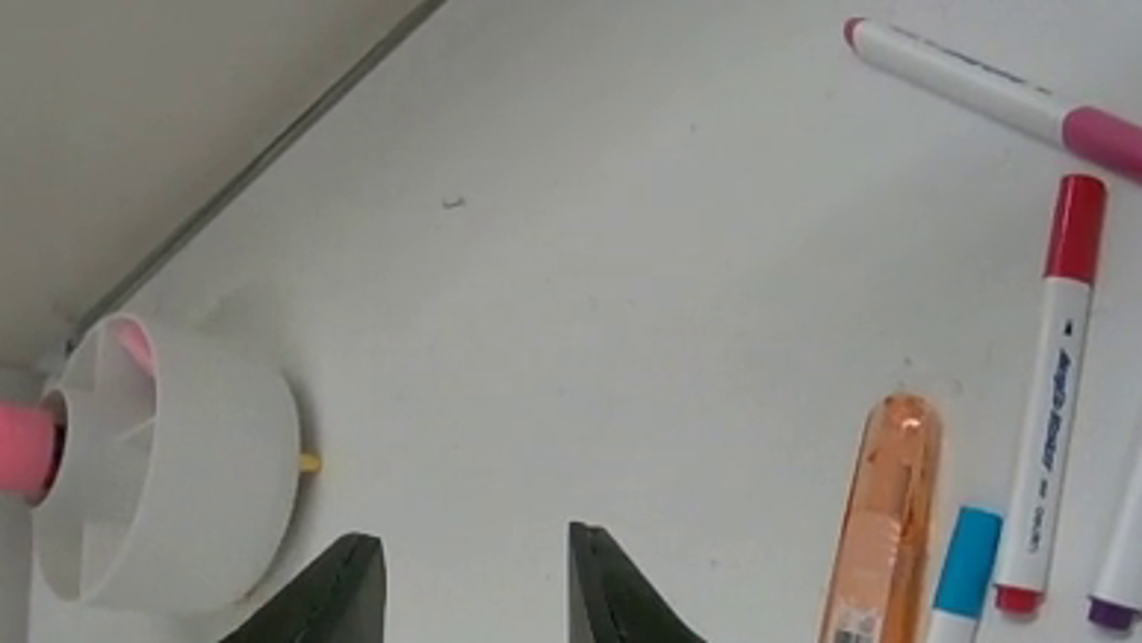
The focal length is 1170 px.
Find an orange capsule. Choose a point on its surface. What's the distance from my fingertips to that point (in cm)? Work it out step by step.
Where the fingertips would meet: at (475, 555), depth: about 14.9 cm
Orange capsule: at (886, 529), depth: about 34.0 cm
Ahead = object depth - fingertip depth = 34.0 - 14.9 = 19.1 cm
Right of the fingertips: about 11.3 cm
Down from the fingertips: about 1.7 cm
Total distance = sqrt(ahead^2 + right^2 + down^2) = sqrt(19.1^2 + 11.3^2 + 1.7^2) = 22.3 cm
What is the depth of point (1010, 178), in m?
0.35
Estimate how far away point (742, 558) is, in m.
0.39
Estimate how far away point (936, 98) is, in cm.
37.0
